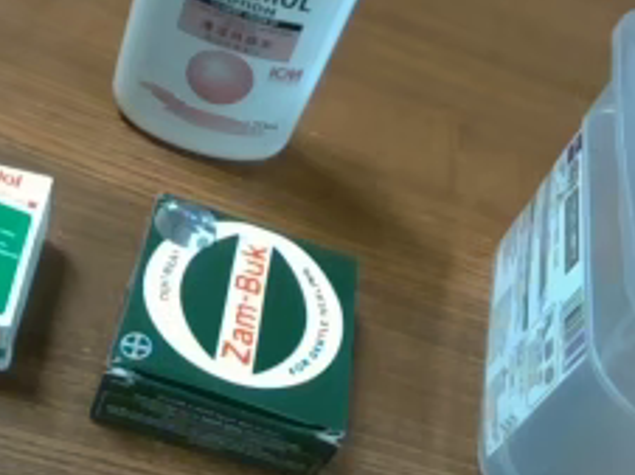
The width of the small green Zam-Buk box is 60 millimeters.
From the viewpoint of this photo, the small green Zam-Buk box is 228 millimeters away.
